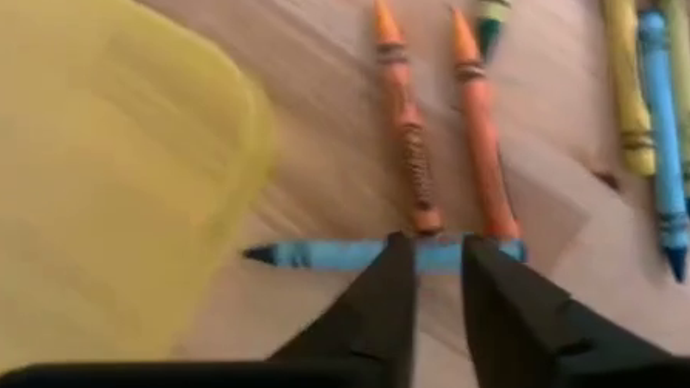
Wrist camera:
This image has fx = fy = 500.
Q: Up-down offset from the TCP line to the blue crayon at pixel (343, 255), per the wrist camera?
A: 3.0 cm down.
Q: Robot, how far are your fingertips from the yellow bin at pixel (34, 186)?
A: Around 14.3 cm.
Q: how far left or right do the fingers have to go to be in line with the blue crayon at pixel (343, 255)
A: 2.9 cm to the left.
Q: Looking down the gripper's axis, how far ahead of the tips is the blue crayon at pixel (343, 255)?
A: Around 5.0 cm.
